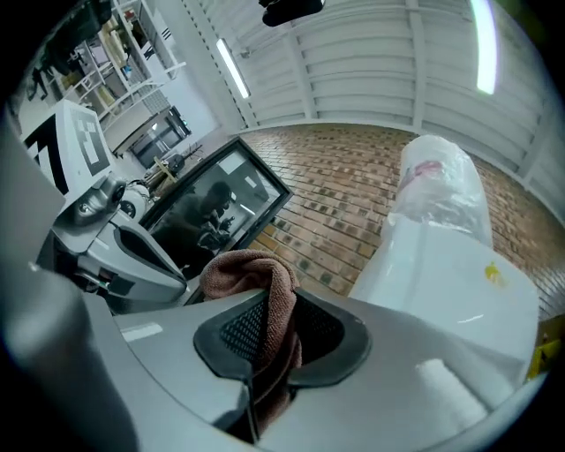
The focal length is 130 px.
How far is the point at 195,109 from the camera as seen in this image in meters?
2.782

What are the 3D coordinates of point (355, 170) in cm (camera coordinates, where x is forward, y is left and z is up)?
(78.5, -46.5, 33.2)

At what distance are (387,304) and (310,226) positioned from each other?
568mm

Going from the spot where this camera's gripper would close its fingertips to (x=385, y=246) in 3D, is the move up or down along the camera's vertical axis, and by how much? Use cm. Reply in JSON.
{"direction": "up", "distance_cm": 2.6}

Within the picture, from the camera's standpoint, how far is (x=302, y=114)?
1.952m

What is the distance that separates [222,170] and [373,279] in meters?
0.608

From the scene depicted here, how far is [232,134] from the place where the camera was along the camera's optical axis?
2917 millimetres

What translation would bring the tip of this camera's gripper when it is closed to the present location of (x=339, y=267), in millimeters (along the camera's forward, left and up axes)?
(384, -225, -132)

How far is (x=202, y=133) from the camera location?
3218 millimetres

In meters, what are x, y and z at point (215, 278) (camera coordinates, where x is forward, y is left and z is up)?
(0.113, 0.065, -0.055)

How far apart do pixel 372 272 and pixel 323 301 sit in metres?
0.072

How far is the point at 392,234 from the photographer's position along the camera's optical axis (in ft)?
0.390

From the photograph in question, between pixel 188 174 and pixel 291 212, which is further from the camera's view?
pixel 291 212

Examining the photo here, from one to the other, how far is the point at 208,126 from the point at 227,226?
4392 mm

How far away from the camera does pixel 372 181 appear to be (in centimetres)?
69.0

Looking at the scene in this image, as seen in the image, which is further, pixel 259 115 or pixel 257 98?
pixel 259 115

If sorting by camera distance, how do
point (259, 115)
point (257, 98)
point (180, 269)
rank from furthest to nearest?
point (259, 115)
point (257, 98)
point (180, 269)

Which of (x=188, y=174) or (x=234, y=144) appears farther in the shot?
(x=234, y=144)

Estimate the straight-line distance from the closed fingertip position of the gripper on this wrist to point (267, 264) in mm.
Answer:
19

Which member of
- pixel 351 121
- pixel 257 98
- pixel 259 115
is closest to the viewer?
pixel 351 121

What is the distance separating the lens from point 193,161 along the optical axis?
8.473 ft

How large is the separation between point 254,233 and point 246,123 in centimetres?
340.0

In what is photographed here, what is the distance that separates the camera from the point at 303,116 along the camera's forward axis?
1967 millimetres

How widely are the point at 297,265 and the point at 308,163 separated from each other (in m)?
0.787

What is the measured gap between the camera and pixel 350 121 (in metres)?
1.322

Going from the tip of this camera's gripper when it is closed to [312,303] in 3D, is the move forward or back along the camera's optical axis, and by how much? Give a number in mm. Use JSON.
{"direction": "back", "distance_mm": 28}

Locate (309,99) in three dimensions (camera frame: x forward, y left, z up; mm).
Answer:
(1629, -389, 1904)
